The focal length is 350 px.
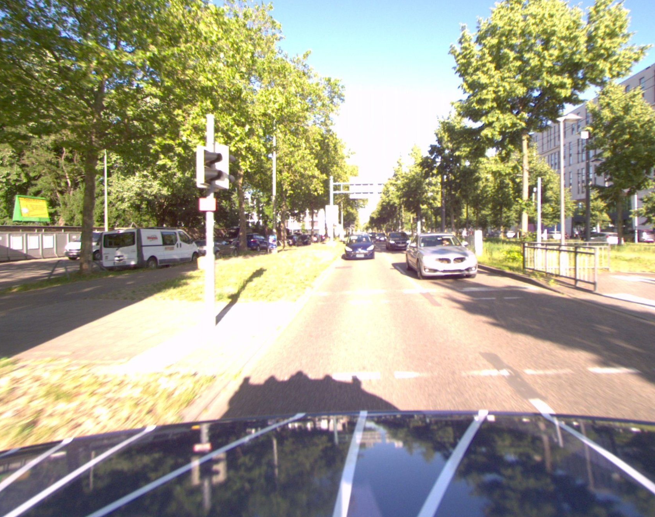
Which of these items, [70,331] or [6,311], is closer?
[70,331]

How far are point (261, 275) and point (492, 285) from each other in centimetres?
779

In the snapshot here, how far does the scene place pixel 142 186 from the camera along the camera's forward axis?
3195cm

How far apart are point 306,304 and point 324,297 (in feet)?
3.12

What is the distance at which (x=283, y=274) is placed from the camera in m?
13.0

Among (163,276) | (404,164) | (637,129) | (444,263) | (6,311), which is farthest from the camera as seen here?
(404,164)

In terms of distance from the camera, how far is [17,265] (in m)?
23.2

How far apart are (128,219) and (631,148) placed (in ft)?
161

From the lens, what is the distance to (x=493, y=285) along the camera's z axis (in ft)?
32.2

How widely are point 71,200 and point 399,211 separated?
4516 cm

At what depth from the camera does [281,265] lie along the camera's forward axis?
1651cm

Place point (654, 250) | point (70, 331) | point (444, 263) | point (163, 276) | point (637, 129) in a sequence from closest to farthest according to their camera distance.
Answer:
point (70, 331) < point (444, 263) < point (163, 276) < point (654, 250) < point (637, 129)

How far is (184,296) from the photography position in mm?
9422

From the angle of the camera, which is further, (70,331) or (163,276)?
(163,276)

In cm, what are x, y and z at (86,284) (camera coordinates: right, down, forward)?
(-776, 78, 1264)

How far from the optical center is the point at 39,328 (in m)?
6.87

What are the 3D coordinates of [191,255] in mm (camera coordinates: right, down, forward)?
(-6876, -249, 19307)

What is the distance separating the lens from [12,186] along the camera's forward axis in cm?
3478

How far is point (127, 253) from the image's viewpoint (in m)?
15.7

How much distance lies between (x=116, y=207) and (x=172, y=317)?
32648 millimetres

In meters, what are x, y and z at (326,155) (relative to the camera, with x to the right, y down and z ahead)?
(0.18, -11.35, 38.26)

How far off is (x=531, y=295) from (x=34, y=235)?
30.8 meters

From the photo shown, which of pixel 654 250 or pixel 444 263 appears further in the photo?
pixel 654 250
